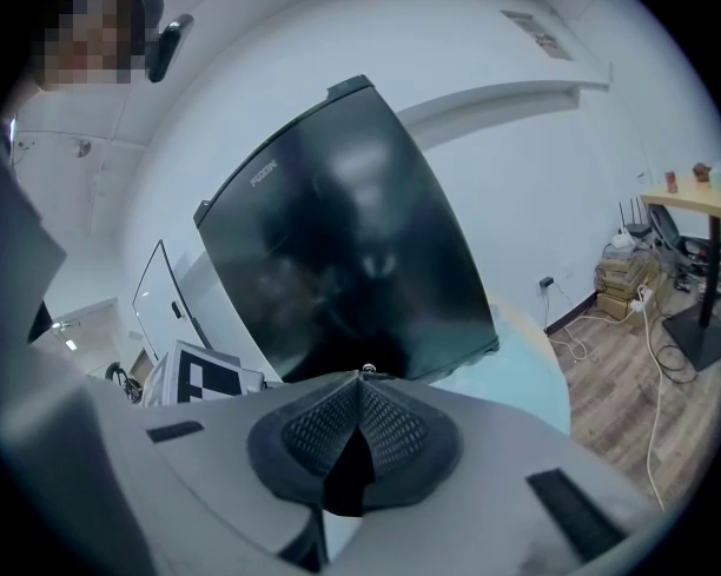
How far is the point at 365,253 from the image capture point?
0.740 feet

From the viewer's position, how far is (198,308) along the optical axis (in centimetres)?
116.6

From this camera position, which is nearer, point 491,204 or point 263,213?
point 263,213

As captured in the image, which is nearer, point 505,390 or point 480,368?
point 505,390

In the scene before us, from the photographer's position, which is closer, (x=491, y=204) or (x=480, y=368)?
(x=480, y=368)

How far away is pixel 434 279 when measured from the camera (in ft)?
0.73

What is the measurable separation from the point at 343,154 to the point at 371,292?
0.608 ft

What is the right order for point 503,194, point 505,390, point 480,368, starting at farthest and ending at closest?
point 503,194 > point 480,368 > point 505,390

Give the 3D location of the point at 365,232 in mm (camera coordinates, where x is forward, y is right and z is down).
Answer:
(218, 7, -70)

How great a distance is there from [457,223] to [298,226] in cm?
21.1

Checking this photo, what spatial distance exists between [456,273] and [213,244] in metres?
0.41

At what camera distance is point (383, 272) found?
22.9 centimetres

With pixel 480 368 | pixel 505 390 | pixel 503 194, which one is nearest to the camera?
pixel 505 390

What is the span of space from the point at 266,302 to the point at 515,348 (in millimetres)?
412

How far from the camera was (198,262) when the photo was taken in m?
0.92

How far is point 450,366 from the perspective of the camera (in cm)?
25.2

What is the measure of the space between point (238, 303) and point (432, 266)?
1.094 ft

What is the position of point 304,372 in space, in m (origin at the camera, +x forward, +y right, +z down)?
(0.303, -0.103, 0.158)

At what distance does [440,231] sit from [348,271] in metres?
0.13

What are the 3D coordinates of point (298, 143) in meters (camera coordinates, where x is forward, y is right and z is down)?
(0.193, -0.084, -0.198)

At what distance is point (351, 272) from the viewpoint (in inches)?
9.23

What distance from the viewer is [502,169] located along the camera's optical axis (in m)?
0.63

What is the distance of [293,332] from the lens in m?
0.28
